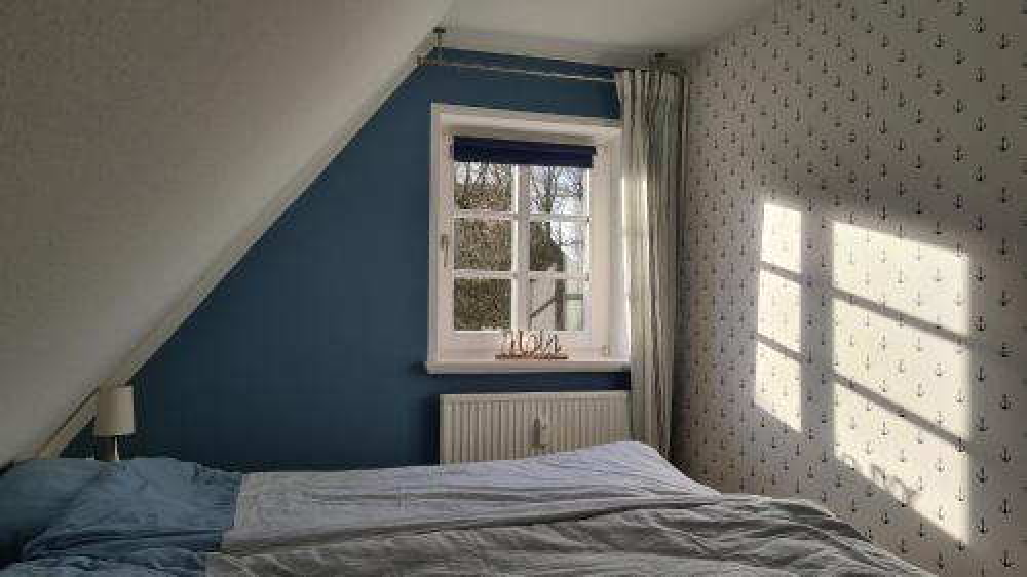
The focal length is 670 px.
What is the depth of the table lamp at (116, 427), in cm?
232.6
